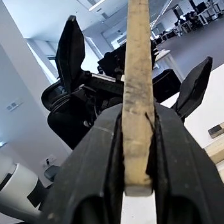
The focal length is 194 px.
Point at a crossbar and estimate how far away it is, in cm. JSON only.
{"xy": [138, 53], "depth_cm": 9.6}
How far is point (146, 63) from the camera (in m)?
0.093
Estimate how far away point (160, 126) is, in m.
0.073
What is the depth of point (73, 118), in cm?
106.1
